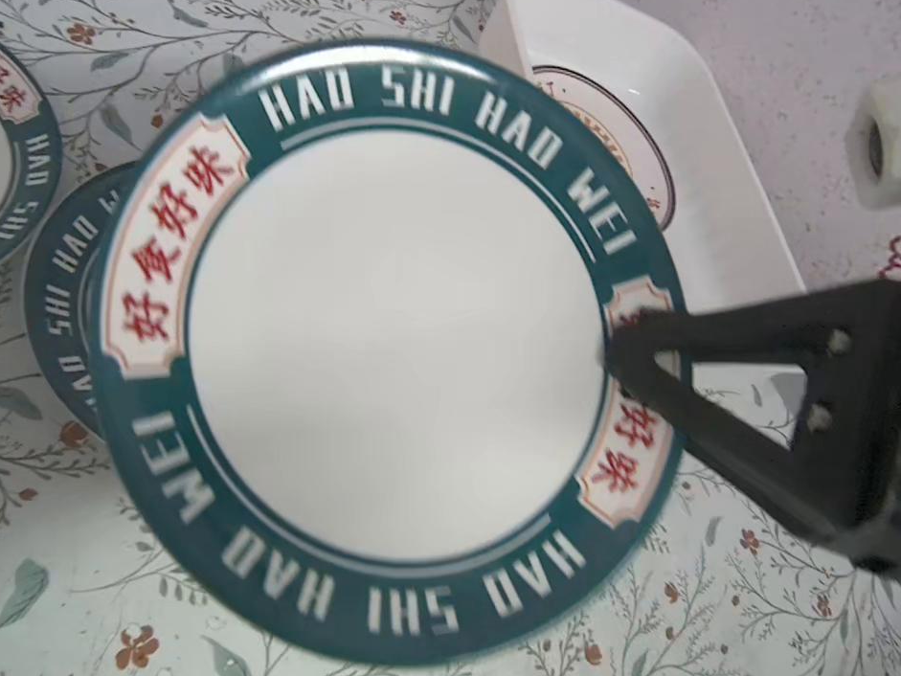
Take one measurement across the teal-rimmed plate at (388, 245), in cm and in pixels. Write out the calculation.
Physical size ~ 17.1 cm
Edges: (379, 662), (392, 42)
Size in pixels = sqrt((392 - 379)**2 + (662 - 42)**2) = 620 px
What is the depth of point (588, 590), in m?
0.197
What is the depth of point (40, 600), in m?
0.260
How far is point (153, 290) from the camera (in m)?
0.169
